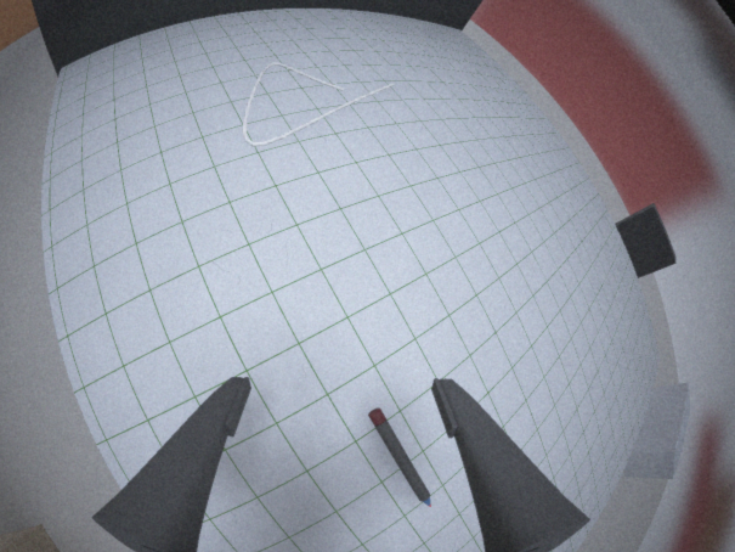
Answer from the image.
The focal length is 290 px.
> What's the straight-line gap from fingertip to the marker?
a: 73 millimetres
b: 133 millimetres
c: 244 millimetres
d: 40 millimetres
b: 133 millimetres
> How much left-right adjustment before the fingers are lined up with the spot at column 382, row 268?
a: 37 millimetres right
b: 37 millimetres left
a: 37 millimetres right
> You're looking through the wrist camera. How would you move to aim straight at the spot at column 280, row 486?
a: 50 millimetres right, 126 millimetres up
b: 50 millimetres right, 126 millimetres down
c: 50 millimetres left, 126 millimetres down
d: 50 millimetres left, 126 millimetres up
c: 50 millimetres left, 126 millimetres down
